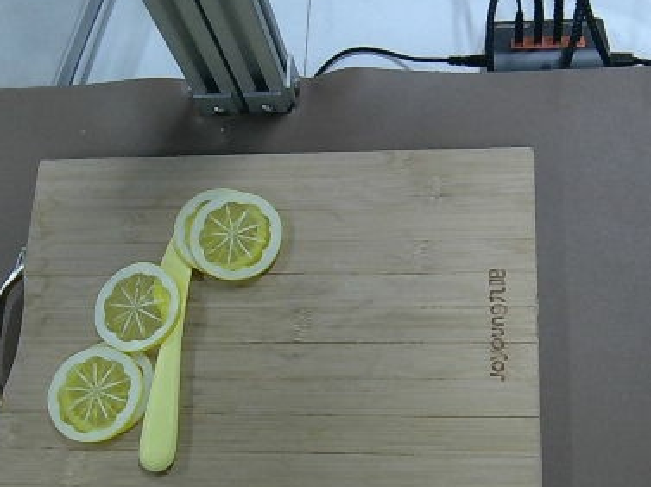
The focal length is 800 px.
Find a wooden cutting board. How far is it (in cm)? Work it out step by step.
Position in the image: (361, 394)
Opposite edges: (21, 340), (536, 340)
Apparent size = 536 - 21 = 515 px
True size ~ 32.0 cm
Depth = focal length * true size / apparent size = 800 * 32.0 / 515 = 49.7 cm
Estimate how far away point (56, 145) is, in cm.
55.8
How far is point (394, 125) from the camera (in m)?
0.535
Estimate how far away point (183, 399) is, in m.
0.482
